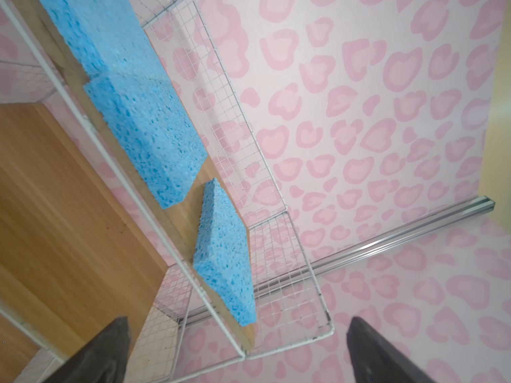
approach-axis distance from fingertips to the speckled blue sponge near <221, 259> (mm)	67
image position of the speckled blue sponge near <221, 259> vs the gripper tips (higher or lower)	higher
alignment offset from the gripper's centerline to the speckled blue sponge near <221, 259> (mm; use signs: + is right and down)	(-9, 21)
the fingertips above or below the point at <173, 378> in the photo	above
